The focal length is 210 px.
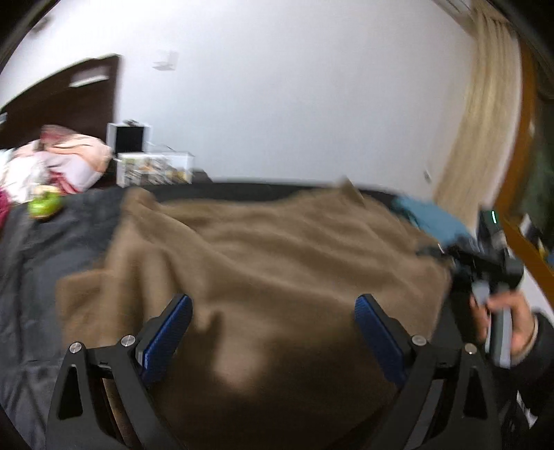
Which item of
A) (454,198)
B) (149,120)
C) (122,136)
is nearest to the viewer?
(122,136)

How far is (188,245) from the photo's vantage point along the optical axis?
17.7 cm

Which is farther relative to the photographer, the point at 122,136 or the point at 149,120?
the point at 149,120

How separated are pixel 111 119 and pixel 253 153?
76.8cm

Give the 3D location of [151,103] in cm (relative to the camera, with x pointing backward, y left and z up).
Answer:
(-73.0, 57.2, 62.7)

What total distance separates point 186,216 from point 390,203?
0.504m

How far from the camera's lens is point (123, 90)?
0.649m

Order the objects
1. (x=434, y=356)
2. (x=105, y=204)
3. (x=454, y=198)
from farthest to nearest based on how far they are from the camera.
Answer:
(x=454, y=198) > (x=105, y=204) > (x=434, y=356)

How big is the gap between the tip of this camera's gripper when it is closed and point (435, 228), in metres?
0.433

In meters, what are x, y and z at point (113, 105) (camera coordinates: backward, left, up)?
(-0.659, 0.776, 0.643)

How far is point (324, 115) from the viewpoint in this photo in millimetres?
870

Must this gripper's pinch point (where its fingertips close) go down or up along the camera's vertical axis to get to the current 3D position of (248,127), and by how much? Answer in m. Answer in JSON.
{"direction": "up", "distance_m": 0.539}

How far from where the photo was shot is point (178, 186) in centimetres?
35.5

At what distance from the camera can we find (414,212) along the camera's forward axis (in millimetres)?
415

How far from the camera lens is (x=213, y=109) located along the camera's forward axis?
805 millimetres

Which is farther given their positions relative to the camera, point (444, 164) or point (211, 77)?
point (444, 164)

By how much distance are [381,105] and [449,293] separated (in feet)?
3.275

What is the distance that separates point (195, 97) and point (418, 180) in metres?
1.358

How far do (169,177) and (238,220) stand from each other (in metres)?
0.593

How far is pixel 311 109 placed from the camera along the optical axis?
2.795 ft

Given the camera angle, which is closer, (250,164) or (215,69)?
(215,69)

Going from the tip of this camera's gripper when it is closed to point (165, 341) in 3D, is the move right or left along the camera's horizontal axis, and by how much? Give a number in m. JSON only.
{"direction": "left", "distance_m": 0.049}

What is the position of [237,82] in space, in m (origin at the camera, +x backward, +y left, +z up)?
(-0.745, 0.159, 0.681)

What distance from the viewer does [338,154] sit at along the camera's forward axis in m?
0.993

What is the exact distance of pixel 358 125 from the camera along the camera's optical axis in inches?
35.52

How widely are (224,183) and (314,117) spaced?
0.725 meters

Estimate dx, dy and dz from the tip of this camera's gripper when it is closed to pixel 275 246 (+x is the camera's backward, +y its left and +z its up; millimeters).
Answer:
(-71, -2, 26)
